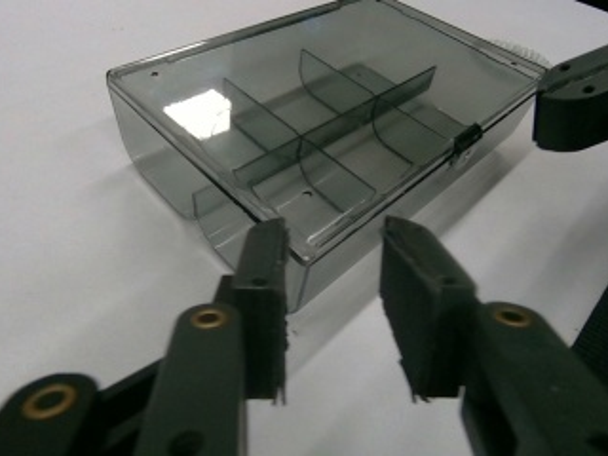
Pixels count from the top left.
estimated depth of the box at pixel (320,133) (inches) = 8.0
distance to the spot at pixel (335,198) minus distance to the spot at pixel (156,314) (inches) = 1.9
camera range gap the spot at pixel (181,59) over the spot at pixel (472,415) (inches) = 4.7
the spot at pixel (4,323) vs the spot at pixel (603,265) farther = spot at pixel (603,265)
